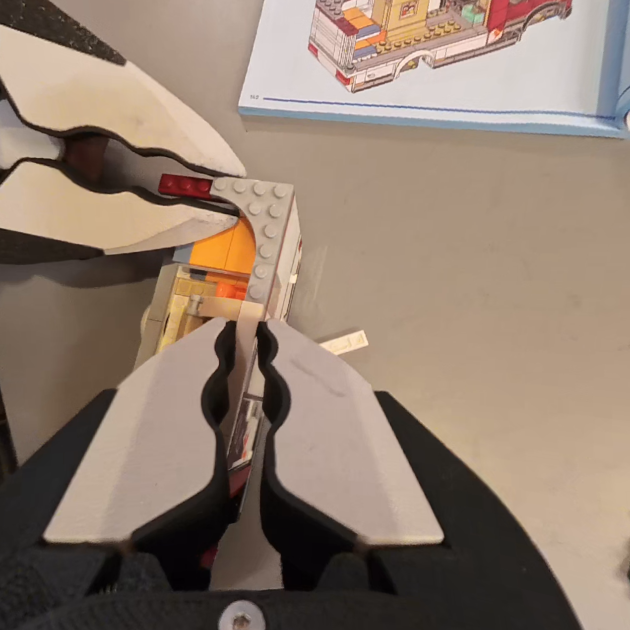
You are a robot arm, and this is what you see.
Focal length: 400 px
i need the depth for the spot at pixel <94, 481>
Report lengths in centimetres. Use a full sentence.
In this image, the depth of the spot at pixel <94, 481> is roughly 6.5 centimetres.
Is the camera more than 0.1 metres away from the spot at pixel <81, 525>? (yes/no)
no
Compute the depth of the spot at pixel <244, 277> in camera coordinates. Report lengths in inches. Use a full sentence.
Along the camera's viewing axis, the spot at pixel <244, 277> is 6.4 inches out.
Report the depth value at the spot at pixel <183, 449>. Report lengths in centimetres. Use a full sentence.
The distance from the camera to the spot at pixel <183, 449> is 7.4 centimetres.
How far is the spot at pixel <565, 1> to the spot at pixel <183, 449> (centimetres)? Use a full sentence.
Taking depth into account, the spot at pixel <565, 1> and the spot at pixel <183, 449> are 28.6 centimetres apart.
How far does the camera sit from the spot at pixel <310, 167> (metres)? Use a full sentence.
Looking through the camera, the spot at pixel <310, 167> is about 0.230 metres away.
